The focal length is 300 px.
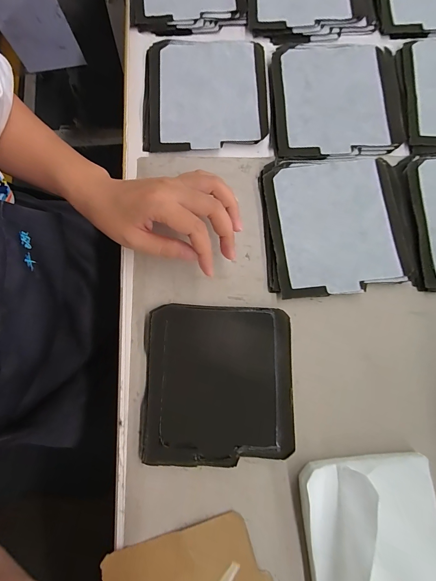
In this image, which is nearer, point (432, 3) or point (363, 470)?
point (363, 470)

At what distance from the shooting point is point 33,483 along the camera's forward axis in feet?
1.87

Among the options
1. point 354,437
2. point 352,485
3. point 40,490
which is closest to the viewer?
point 352,485

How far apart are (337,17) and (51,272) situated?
43.6 cm

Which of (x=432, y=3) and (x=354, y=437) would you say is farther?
(x=432, y=3)

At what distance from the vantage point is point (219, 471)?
0.912 feet

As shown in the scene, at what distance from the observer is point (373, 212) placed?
32.7 cm

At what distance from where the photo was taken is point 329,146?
0.33m

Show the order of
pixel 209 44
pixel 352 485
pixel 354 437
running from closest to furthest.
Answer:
pixel 352 485, pixel 354 437, pixel 209 44

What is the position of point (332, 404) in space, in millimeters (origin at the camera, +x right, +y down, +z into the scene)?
(104, 105, 304)

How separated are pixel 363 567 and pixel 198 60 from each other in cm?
49.2

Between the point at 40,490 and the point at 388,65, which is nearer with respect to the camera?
the point at 388,65

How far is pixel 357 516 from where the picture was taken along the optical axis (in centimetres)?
26.2

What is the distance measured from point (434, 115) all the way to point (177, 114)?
27.7 cm

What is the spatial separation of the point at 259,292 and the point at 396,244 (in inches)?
5.72

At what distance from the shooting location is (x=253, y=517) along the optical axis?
0.28 metres

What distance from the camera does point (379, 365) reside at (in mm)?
314

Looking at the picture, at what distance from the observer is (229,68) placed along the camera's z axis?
34.0 centimetres

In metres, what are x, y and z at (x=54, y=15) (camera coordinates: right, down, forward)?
(-0.321, -0.540, 0.540)

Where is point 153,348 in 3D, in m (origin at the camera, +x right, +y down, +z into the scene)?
(-0.062, 0.054, 0.282)

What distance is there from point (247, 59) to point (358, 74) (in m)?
0.12

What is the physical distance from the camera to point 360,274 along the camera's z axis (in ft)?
1.02

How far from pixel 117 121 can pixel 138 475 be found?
1.07 meters
